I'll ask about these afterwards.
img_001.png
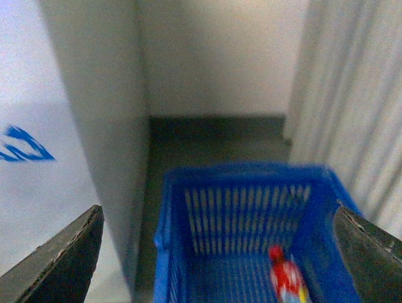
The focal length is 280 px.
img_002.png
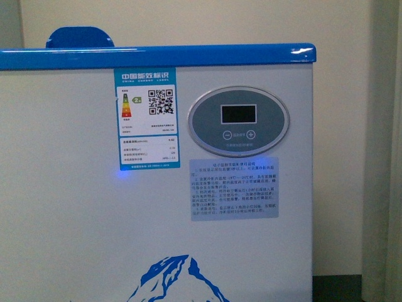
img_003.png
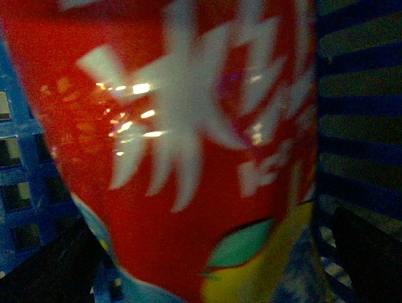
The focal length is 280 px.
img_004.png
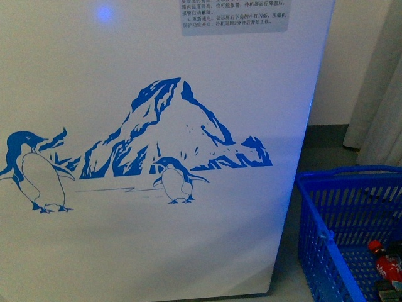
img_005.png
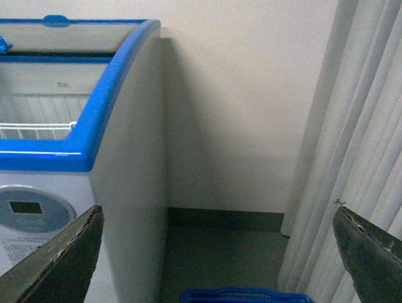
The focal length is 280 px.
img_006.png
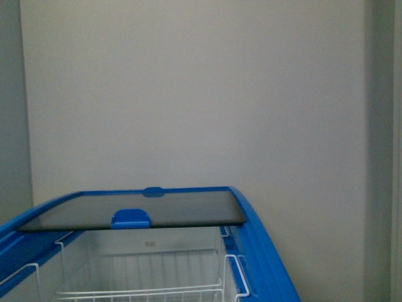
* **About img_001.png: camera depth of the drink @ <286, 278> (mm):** 568
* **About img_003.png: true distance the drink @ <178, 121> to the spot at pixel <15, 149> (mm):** 59
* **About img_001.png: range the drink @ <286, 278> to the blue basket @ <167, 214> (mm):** 291
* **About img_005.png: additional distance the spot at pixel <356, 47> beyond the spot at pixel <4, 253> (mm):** 160
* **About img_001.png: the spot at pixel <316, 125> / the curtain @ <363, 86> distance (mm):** 192
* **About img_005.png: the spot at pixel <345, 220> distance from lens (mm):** 95
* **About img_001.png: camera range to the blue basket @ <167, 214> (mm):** 465
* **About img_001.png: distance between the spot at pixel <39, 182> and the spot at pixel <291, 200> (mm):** 436
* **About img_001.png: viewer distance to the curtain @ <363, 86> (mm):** 515
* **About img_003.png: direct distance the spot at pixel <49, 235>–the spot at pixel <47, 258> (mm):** 24
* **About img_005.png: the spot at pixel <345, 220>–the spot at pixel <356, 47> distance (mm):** 583
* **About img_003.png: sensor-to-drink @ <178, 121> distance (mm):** 63
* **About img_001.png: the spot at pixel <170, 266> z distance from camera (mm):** 413
